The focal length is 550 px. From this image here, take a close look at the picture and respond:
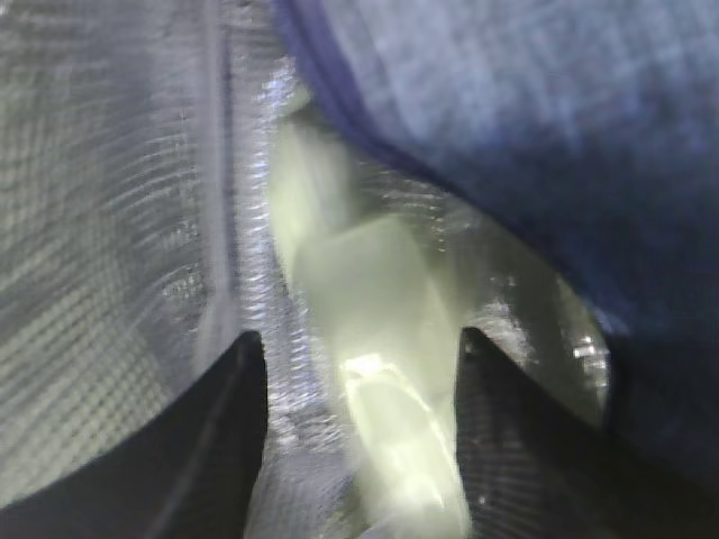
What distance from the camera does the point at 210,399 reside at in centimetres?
8.8

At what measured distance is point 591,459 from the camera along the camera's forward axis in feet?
0.234

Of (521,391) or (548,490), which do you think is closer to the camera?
(548,490)

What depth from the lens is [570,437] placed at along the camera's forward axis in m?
0.077

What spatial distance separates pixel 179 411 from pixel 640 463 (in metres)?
0.066

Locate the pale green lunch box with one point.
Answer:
(371,292)

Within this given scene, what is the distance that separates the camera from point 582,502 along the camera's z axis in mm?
61

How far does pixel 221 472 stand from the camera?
0.084m

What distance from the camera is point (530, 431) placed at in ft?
0.258

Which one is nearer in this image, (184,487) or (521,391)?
(184,487)

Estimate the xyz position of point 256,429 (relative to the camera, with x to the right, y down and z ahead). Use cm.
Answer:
(-2.0, 3.5, 10.6)

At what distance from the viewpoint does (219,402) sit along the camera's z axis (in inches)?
3.42

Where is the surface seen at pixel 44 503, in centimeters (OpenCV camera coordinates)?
(-3.6, 2.9, 6.2)

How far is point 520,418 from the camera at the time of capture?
82 millimetres

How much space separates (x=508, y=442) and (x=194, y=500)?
4.4 centimetres

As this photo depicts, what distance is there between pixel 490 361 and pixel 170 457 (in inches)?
2.23

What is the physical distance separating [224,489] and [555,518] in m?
0.049
